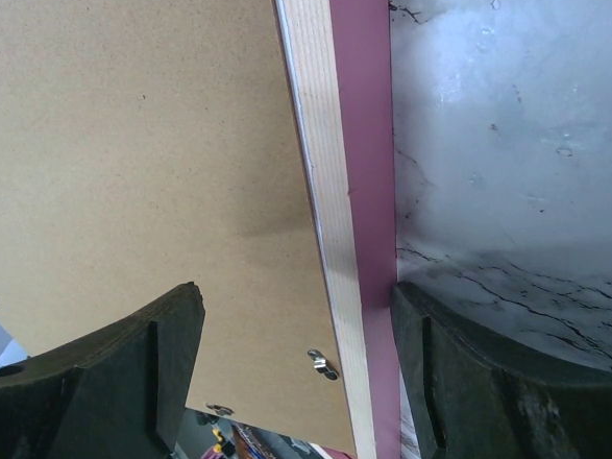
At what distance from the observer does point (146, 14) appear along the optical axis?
0.406 feet

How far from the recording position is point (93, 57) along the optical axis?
145mm

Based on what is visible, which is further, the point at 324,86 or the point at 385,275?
the point at 385,275

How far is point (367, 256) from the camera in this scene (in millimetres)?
133

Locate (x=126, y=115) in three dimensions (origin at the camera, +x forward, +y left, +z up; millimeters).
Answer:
(155, 67, 43)

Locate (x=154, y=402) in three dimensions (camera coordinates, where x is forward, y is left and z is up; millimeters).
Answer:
(103, 38, -44)

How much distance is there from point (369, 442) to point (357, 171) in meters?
0.15

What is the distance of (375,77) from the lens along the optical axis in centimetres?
10.5

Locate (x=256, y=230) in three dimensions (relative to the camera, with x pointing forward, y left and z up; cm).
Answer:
(16.3, 1.9, 0.0)

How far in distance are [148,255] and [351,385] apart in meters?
0.12

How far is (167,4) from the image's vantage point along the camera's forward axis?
118 millimetres

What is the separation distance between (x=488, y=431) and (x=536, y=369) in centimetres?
1.3

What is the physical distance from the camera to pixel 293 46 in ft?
0.33

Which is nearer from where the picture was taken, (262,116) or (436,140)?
(436,140)

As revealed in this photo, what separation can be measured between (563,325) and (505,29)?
7.7 centimetres

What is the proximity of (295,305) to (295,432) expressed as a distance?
12.9 centimetres

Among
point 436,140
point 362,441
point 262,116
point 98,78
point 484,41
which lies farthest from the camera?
point 362,441

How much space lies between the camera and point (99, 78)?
15.0cm

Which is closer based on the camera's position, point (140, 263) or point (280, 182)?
point (280, 182)

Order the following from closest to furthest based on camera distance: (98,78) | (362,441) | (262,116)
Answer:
(262,116) → (98,78) → (362,441)

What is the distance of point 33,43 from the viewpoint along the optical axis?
0.15 meters

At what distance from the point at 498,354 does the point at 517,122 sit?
0.164ft

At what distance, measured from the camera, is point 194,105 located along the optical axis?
139 millimetres
